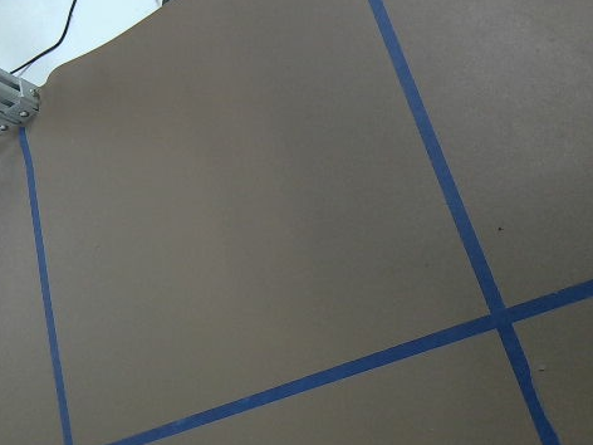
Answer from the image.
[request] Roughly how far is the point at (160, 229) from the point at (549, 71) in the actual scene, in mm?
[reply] The estimated distance from the point at (549, 71) to the point at (160, 229) is 340 millimeters.
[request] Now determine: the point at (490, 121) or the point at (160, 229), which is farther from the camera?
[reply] Comparing the point at (160, 229) and the point at (490, 121), the more distant object is the point at (160, 229).
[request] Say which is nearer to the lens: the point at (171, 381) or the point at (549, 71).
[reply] Between the point at (171, 381) and the point at (549, 71), the one more in the foreground is the point at (549, 71).
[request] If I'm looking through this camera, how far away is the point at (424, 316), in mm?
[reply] The point at (424, 316) appears at a camera distance of 410 millimeters.
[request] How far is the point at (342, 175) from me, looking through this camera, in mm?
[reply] The point at (342, 175) has a depth from the camera of 462 millimeters.
